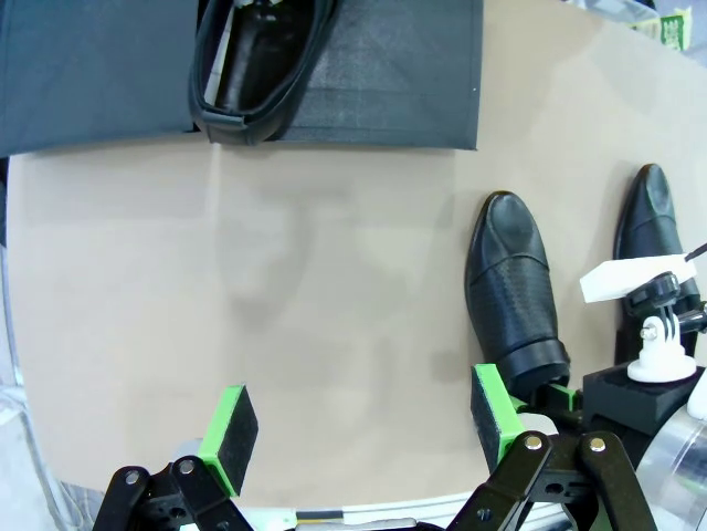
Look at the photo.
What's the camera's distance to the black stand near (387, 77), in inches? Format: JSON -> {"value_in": 11.2}
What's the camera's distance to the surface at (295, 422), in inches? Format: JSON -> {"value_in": 15.0}
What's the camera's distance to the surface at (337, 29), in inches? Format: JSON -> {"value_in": 10.6}
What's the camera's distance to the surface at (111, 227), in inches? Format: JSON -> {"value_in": 13.3}
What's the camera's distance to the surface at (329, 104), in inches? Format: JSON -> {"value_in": 11.3}
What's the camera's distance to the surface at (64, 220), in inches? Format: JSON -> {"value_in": 13.0}
